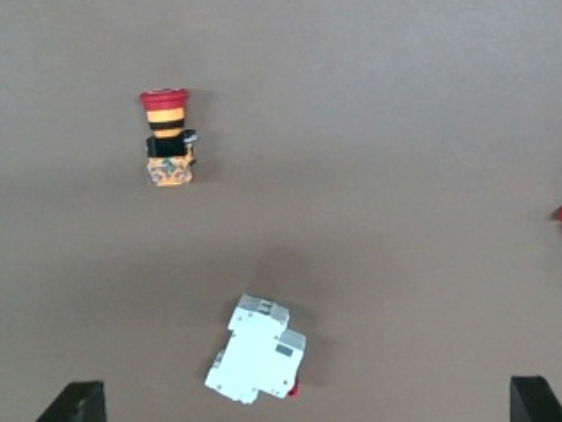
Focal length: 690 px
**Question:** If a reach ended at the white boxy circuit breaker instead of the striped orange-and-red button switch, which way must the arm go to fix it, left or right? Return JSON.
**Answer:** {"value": "left"}

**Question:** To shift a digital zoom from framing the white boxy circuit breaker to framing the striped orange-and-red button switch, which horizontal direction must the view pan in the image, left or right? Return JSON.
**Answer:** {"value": "left"}

